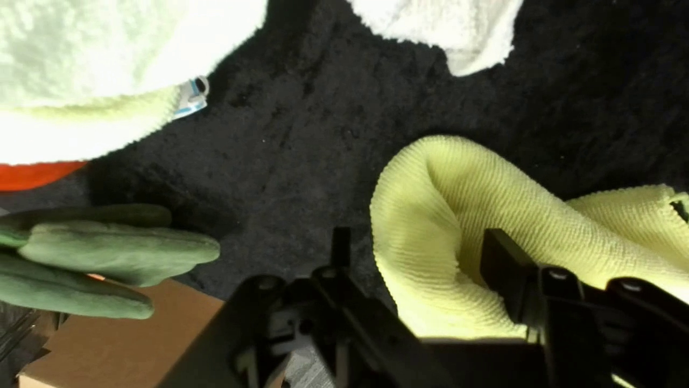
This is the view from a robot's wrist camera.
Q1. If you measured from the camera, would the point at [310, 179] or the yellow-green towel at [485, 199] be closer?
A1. the yellow-green towel at [485, 199]

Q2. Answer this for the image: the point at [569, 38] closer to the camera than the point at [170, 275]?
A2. yes

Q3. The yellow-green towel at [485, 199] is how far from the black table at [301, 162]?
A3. 8.8 centimeters

